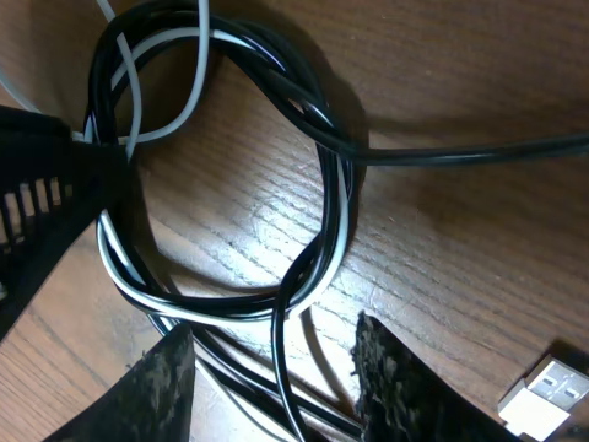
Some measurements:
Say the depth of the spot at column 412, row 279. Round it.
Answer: 0.13 metres
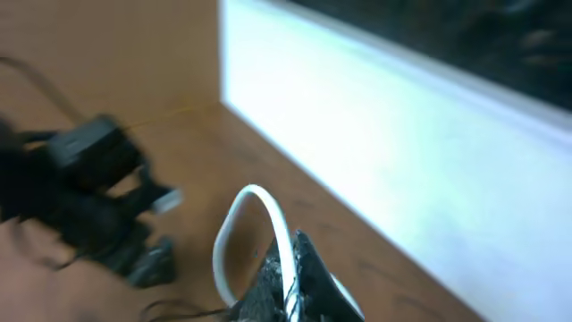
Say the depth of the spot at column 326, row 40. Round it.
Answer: 0.62 metres
